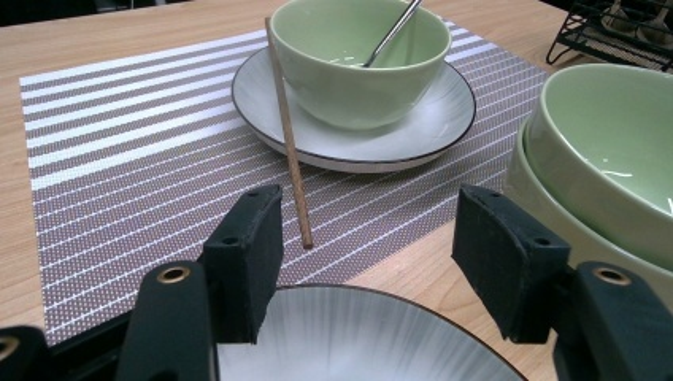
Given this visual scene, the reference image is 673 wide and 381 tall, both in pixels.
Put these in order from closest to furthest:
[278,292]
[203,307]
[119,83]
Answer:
[203,307], [278,292], [119,83]

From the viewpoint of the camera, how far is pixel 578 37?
389 millimetres

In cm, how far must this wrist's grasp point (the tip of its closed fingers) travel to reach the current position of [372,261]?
8.7

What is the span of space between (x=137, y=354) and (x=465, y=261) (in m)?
0.079

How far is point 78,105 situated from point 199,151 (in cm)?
11.7

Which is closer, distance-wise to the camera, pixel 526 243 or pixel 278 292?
pixel 526 243

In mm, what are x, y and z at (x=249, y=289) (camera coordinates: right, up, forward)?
(-18, -20, 71)

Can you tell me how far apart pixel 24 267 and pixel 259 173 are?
0.438ft

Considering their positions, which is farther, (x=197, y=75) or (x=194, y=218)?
(x=197, y=75)

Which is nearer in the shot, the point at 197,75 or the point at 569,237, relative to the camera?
the point at 569,237

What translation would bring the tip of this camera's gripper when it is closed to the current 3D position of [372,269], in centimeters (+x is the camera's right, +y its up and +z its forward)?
(1.0, -3.5, 7.7)

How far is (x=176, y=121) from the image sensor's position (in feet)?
0.872

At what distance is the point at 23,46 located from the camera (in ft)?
1.074

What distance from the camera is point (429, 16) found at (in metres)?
0.251

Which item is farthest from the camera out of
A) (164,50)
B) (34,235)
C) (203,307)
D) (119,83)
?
(164,50)

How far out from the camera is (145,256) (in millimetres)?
186

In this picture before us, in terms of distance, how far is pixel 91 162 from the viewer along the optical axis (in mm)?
230

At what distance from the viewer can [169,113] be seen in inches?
10.68

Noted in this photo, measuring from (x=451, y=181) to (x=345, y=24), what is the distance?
0.152 m

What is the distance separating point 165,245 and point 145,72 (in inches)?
7.79

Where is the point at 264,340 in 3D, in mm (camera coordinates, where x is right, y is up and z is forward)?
(-30, -60, 139)

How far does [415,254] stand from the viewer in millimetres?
198

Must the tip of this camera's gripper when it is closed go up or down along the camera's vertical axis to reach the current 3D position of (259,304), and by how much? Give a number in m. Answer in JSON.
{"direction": "down", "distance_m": 0.018}

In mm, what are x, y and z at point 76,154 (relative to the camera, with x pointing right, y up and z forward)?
(-179, 25, 235)

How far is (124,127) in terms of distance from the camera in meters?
0.257

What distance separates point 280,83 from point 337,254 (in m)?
0.125

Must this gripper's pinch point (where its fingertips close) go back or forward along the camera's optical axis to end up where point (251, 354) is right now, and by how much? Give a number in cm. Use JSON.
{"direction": "forward", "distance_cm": 2.4}
